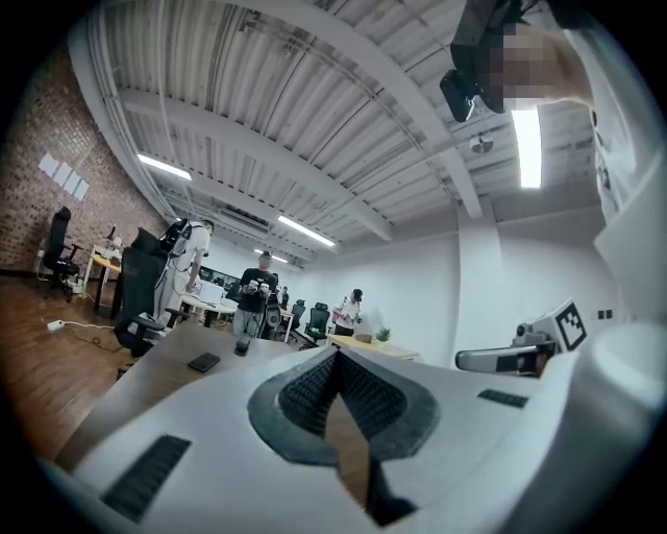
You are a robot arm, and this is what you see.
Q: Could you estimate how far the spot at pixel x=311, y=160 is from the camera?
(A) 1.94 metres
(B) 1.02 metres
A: A
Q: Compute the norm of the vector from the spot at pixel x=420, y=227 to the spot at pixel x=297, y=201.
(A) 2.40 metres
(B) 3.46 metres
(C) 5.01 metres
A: A
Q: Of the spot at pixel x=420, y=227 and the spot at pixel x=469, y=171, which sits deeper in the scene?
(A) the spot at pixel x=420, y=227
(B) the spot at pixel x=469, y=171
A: A
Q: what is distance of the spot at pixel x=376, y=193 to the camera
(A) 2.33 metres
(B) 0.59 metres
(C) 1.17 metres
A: A
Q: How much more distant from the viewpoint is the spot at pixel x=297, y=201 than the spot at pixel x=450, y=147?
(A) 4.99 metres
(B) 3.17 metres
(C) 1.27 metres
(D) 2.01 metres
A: D
